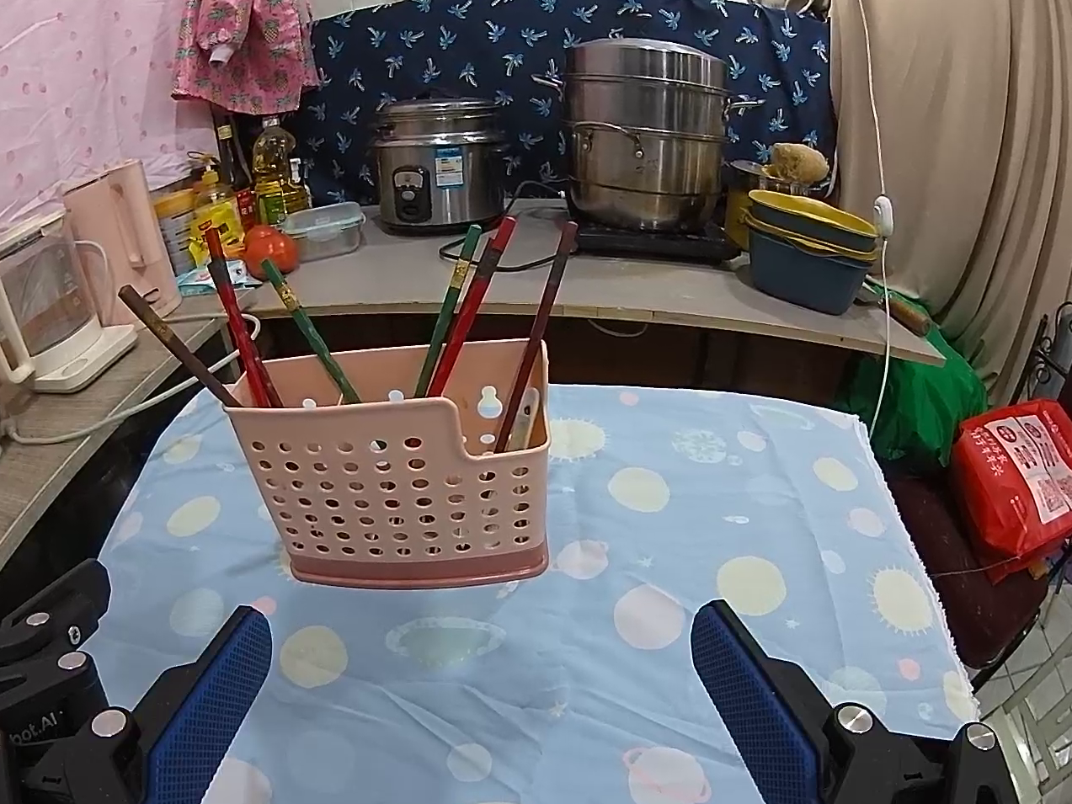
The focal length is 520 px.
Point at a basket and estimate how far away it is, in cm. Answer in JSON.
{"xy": [378, 495], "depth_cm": 29.8}
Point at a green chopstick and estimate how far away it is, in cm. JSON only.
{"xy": [472, 236], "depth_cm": 27.5}
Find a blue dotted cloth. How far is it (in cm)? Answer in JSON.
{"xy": [495, 787], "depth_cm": 23.7}
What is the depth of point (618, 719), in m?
0.261
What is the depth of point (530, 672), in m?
0.290
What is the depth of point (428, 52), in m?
0.862
